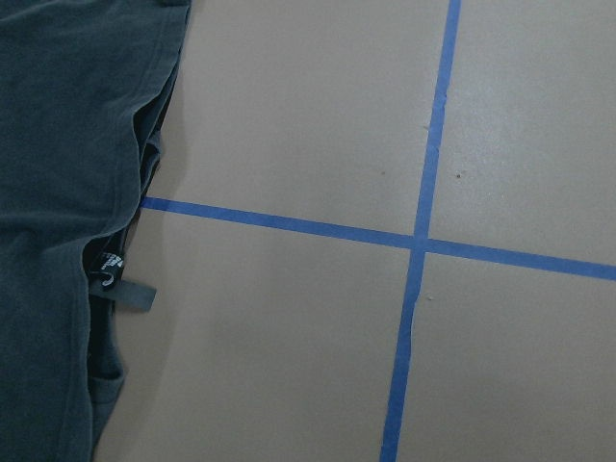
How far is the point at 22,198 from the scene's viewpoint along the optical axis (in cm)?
36.6

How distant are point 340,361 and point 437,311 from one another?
72 mm

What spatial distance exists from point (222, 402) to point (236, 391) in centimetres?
1.1

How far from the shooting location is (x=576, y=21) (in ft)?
1.20

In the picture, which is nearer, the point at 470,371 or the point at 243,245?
the point at 470,371

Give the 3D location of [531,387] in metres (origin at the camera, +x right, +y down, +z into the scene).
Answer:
(0.136, 0.096, 0.271)

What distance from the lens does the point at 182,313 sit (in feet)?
1.04

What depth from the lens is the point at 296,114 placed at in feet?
1.20

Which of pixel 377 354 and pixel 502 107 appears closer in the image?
pixel 377 354

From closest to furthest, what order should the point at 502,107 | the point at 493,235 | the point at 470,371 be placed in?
the point at 470,371, the point at 493,235, the point at 502,107

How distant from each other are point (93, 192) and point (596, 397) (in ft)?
1.25

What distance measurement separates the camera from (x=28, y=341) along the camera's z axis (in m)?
0.32

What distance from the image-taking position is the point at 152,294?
1.059ft

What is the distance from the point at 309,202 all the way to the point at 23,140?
262mm

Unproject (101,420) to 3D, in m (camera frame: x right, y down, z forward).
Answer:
(-0.137, 0.126, 0.294)

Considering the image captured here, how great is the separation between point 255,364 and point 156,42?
302 millimetres

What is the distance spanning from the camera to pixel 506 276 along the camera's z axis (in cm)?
29.7

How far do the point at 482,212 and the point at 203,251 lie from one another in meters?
0.20

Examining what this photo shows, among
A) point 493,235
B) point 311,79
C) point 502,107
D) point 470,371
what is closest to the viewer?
point 470,371

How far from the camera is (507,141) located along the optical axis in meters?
0.33

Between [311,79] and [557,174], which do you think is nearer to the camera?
[557,174]

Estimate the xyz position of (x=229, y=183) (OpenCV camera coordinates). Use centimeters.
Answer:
(-6.3, -3.6, 35.0)

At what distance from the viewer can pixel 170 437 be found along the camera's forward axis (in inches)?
11.28
